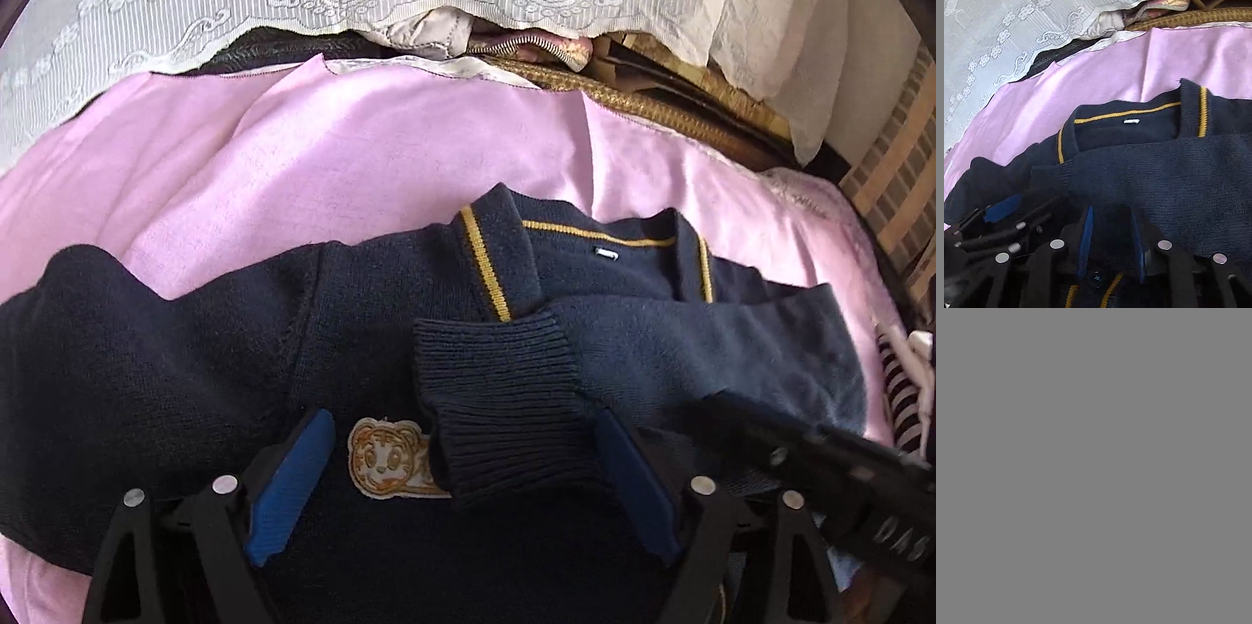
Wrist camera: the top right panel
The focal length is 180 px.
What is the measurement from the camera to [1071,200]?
0.484ft

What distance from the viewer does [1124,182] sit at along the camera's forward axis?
0.134 m

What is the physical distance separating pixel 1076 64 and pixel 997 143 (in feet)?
0.727

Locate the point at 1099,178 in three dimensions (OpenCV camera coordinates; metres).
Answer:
(0.001, 0.019, 0.147)

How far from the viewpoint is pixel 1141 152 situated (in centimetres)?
14.0

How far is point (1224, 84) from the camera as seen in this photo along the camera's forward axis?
0.139 meters

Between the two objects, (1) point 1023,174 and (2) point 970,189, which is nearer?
(1) point 1023,174

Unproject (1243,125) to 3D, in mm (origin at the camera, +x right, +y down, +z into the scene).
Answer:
(114, -25, 110)

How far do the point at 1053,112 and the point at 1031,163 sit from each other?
0.323 feet

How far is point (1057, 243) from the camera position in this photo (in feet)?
0.252

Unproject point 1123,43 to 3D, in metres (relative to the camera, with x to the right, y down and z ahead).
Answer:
(0.039, -0.185, 0.263)

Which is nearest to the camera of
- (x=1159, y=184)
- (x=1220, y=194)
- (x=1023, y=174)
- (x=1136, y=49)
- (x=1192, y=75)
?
(x=1220, y=194)

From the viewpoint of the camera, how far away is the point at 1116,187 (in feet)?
0.445

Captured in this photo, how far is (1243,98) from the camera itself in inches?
4.84

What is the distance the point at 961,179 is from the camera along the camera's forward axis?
11.33 inches

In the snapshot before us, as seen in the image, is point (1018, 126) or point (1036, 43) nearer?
point (1018, 126)

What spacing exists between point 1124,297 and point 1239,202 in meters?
0.088

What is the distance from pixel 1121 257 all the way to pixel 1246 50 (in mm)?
242

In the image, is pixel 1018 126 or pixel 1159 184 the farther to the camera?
pixel 1018 126

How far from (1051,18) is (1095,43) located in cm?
14.2

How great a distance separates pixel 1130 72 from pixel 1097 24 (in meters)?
0.254

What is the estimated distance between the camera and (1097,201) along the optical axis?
136 millimetres

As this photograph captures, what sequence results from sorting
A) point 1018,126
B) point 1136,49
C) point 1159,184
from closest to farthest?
point 1159,184, point 1136,49, point 1018,126
